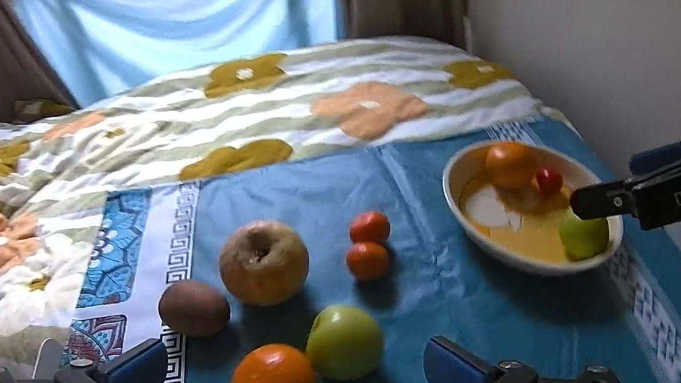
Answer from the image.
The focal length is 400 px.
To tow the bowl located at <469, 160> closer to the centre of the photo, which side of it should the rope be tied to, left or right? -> left
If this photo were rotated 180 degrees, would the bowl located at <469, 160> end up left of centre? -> yes
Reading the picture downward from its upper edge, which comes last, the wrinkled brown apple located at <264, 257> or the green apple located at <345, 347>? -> the green apple
